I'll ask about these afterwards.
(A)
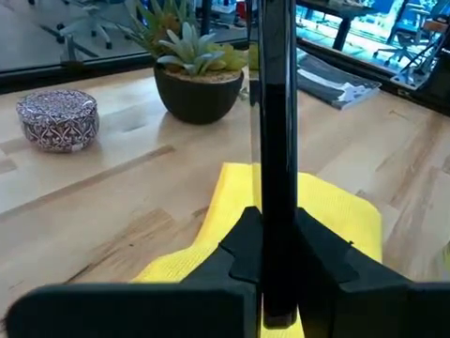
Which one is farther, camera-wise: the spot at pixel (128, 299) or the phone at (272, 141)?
the phone at (272, 141)

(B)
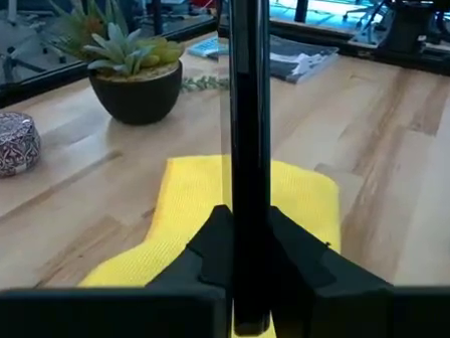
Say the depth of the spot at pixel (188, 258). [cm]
~7.1 cm

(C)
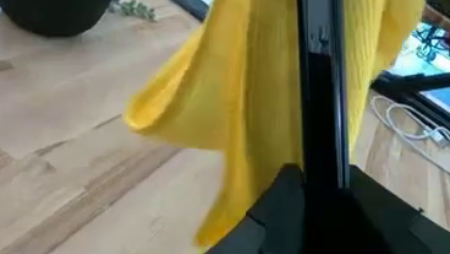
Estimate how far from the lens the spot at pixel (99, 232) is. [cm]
~27.9 cm

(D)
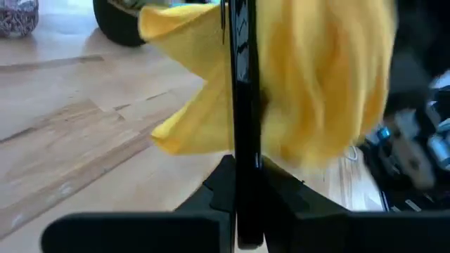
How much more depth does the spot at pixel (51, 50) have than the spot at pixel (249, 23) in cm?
~20.4 cm

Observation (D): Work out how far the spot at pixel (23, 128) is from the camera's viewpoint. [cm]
~20.9 cm

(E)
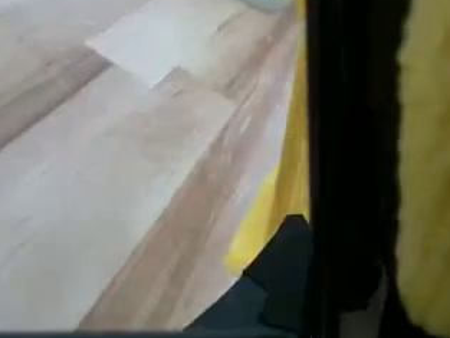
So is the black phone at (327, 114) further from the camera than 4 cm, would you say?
yes

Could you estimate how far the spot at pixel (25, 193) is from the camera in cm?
~21.2 cm

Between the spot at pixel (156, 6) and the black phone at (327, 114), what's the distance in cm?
~31.5 cm

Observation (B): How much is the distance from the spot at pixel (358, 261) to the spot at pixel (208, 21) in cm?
~62.7 cm

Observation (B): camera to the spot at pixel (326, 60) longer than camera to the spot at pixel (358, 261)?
yes

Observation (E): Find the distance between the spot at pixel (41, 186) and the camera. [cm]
~21.7 cm

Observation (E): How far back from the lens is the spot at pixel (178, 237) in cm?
~23.1 cm

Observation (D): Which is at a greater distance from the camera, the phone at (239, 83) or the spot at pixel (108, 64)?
the spot at pixel (108, 64)

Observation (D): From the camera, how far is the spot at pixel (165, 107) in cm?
~33.7 cm

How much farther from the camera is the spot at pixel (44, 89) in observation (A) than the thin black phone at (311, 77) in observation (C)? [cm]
30.6 cm

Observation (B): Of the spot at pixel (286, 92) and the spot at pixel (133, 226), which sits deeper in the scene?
the spot at pixel (286, 92)

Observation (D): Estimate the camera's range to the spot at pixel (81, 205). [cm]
~19.4 cm

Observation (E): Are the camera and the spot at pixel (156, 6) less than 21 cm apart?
no

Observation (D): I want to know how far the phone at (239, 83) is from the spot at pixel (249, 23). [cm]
~2.2 cm

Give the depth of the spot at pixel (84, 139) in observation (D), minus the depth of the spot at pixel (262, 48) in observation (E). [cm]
-15.5 cm

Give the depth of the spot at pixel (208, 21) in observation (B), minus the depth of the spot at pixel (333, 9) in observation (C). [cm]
62.0 cm

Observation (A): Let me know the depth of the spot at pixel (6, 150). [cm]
~29.7 cm

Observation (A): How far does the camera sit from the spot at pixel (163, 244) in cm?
~22.8 cm

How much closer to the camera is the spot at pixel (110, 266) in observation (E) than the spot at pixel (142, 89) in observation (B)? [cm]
14.0 cm

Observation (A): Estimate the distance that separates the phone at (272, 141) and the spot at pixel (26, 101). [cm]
~29.5 cm

